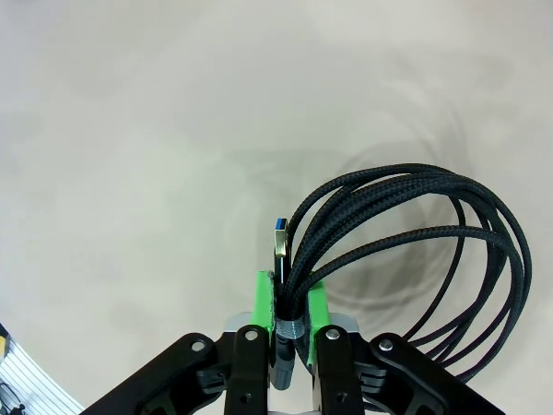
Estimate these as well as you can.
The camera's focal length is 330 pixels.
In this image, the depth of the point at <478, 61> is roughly 16.7 cm.
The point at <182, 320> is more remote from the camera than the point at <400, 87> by 4.3 cm.
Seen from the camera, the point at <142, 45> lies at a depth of 17.9 cm.
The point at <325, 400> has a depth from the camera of 7.5 cm.
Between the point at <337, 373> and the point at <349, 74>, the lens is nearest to the point at <337, 373>.
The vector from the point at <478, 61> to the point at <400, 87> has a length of 5.9 cm.
